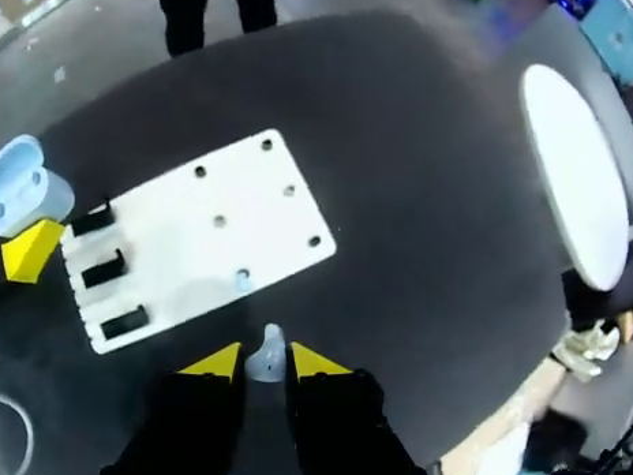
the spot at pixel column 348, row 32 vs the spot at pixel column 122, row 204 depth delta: 11.4 centimeters.
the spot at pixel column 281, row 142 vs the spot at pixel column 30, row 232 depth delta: 22.5 centimeters.
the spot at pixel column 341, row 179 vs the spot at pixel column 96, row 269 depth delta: 9.6 centimeters.
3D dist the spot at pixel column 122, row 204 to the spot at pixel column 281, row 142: 19.7 centimeters.
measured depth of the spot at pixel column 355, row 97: 35.6 centimeters.
